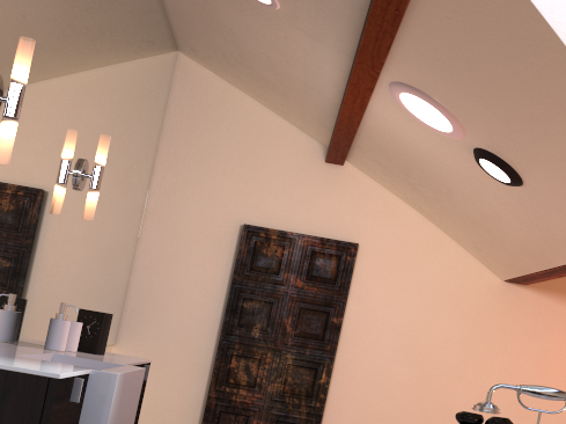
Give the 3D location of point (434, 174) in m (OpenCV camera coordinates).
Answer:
(0.70, -0.17, 4.77)

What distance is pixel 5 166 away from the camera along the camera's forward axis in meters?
2.95

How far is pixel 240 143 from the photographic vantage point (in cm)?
579

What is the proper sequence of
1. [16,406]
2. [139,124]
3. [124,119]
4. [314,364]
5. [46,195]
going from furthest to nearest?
1. [314,364]
2. [139,124]
3. [124,119]
4. [46,195]
5. [16,406]

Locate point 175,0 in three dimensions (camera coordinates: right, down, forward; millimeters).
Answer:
(-498, -970, 4903)

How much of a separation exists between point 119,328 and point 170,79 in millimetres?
1402

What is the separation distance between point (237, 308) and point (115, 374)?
9.12ft

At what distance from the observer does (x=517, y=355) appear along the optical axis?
5.64 metres

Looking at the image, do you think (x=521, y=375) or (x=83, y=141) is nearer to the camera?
(x=83, y=141)

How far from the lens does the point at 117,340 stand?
563 cm

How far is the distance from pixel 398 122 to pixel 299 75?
0.60 metres

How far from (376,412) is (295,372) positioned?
1.67 ft

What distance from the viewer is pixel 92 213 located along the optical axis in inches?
154

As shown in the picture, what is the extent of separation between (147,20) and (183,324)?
172cm

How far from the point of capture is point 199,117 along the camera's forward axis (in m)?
5.82

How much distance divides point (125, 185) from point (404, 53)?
6.12 feet

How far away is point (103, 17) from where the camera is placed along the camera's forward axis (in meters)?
3.87

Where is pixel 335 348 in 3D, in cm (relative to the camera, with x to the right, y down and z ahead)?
(29, 74, 557)

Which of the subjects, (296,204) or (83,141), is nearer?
(83,141)

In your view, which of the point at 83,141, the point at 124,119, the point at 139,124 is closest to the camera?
the point at 83,141

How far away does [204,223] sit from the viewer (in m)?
5.72

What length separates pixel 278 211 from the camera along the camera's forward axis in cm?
574

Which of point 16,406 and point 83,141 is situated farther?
point 83,141
